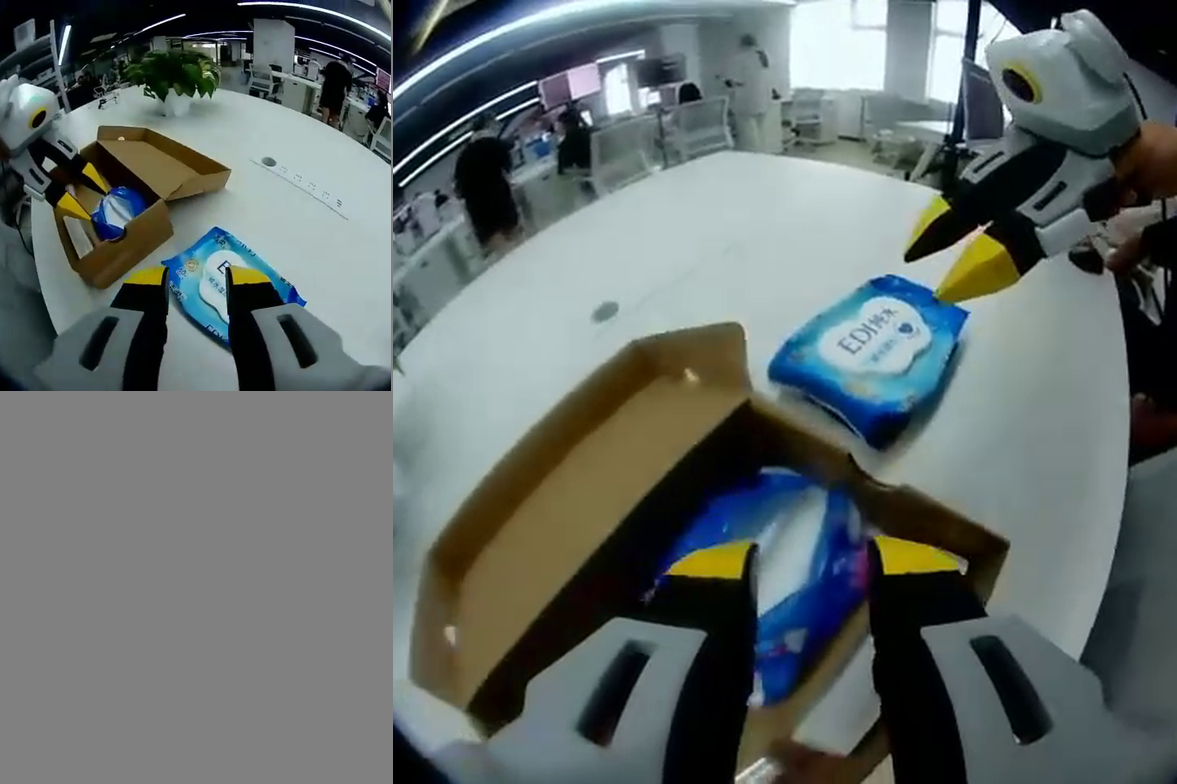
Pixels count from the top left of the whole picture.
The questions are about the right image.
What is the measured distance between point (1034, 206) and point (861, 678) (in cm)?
28.3

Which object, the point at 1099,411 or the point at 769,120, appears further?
the point at 769,120

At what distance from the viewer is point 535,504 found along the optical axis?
212 mm

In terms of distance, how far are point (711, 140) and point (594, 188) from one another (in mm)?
1186

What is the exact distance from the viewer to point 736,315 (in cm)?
36.4

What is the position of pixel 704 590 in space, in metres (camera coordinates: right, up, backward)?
(-0.021, -0.049, -0.074)

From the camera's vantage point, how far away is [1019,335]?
0.33m

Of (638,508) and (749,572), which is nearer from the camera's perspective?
(749,572)

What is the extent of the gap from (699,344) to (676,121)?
3.13 meters

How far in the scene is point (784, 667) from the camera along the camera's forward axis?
133 millimetres

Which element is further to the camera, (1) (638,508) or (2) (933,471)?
(2) (933,471)

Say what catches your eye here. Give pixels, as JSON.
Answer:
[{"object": "open shoe box", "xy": [573, 540]}]

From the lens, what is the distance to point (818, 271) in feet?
1.35

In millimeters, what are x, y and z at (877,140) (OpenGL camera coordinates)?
(629, 1845, -1963)

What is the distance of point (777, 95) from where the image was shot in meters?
3.04

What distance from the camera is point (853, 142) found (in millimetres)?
3882

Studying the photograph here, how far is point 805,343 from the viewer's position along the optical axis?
278 mm

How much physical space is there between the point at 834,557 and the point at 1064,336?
395mm
